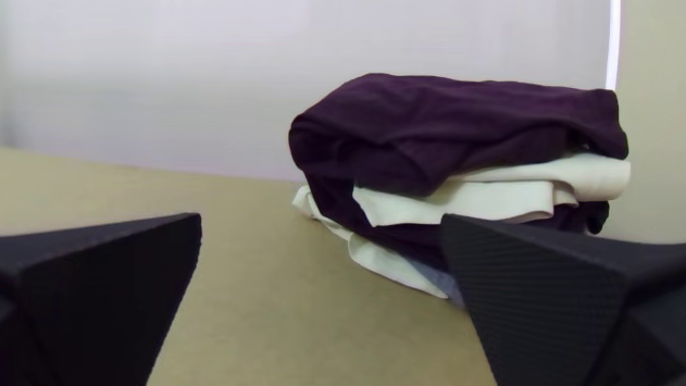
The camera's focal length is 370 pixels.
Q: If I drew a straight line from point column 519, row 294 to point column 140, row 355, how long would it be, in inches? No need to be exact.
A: Best guess: 3 in.
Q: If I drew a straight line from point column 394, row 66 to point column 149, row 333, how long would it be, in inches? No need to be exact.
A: Best guess: 23 in.
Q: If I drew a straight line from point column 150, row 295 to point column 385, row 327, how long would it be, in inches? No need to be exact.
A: Best guess: 9 in.
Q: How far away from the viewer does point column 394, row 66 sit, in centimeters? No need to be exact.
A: The depth is 59 cm.
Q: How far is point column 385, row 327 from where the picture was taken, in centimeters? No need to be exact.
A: Looks like 28 cm.
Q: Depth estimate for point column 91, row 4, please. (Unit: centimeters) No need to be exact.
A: 54 cm.
